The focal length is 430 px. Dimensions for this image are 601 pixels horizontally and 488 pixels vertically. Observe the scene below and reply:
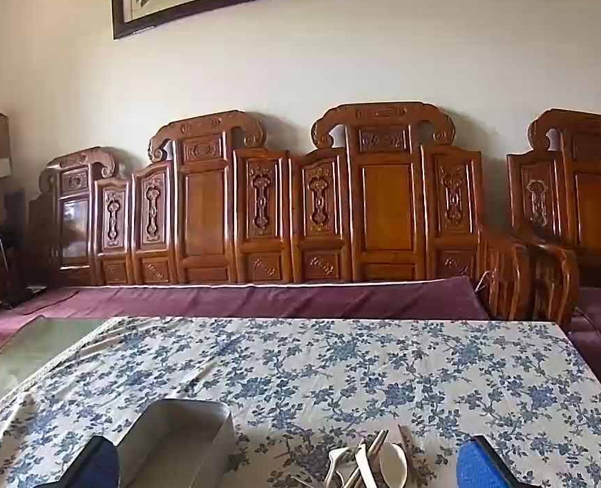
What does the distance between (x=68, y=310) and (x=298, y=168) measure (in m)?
1.037

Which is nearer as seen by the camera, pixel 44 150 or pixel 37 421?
pixel 37 421

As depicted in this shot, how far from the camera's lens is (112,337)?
0.888m

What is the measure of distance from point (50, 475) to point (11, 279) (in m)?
1.630

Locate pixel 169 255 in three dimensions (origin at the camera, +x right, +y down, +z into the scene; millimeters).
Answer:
(-538, 38, 1705)

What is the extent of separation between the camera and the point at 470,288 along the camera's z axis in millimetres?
1317

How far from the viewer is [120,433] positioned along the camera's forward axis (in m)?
0.541

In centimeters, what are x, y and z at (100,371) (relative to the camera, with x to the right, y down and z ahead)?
(-39.3, 23.6, 74.0)

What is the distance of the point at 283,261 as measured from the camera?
5.208ft

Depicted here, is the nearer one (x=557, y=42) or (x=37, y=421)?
(x=37, y=421)

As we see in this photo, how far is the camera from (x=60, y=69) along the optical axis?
5.929 ft

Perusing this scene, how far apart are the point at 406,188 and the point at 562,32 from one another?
0.958 m

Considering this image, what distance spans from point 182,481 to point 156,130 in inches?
63.35

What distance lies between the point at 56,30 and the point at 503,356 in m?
2.383

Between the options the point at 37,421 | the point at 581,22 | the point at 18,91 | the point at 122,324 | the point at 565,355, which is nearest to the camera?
the point at 37,421

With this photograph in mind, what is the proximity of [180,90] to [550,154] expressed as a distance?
147.7 cm

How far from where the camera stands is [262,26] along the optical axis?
1574mm

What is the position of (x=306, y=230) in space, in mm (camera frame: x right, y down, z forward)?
(22, -49, 1569)

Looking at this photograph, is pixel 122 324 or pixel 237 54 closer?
pixel 122 324

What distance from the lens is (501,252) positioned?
3.457ft

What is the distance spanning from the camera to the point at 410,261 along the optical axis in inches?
58.07

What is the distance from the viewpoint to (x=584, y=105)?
4.359 ft

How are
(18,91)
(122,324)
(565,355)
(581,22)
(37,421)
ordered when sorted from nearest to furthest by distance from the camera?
(37,421) → (565,355) → (122,324) → (581,22) → (18,91)
